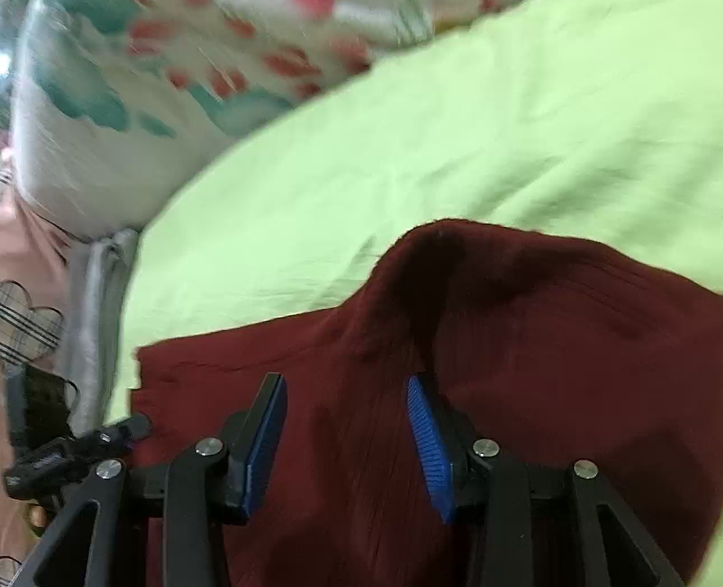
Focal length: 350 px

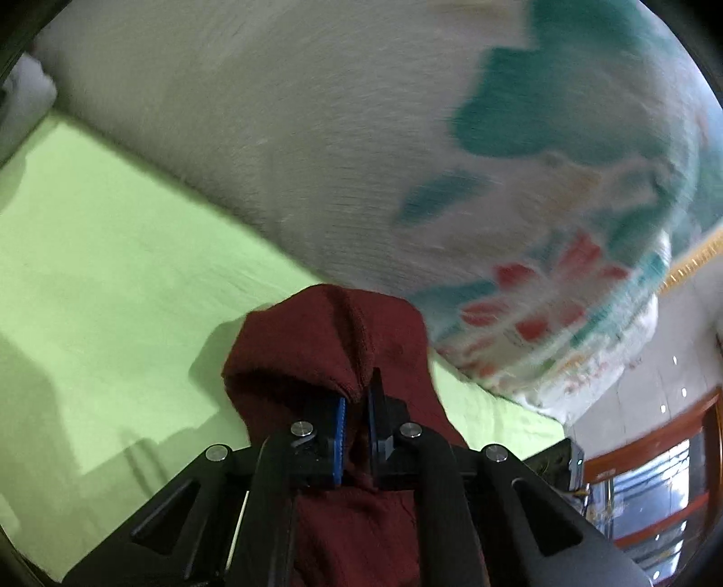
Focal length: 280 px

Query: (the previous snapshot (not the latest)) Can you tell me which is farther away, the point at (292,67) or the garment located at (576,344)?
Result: The point at (292,67) is further.
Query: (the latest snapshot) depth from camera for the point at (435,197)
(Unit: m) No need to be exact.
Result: About 0.13 metres.
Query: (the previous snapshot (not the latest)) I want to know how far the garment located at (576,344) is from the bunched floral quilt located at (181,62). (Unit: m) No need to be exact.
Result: My estimate is 0.37 metres.
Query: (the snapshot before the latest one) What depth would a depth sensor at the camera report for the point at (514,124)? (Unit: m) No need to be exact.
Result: It's 0.15 metres away.
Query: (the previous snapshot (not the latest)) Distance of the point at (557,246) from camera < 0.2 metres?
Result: yes
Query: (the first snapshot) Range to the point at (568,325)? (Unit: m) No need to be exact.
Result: Depth: 0.11 metres.
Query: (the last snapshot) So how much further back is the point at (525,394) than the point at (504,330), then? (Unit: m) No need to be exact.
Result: Just about 0.17 metres.
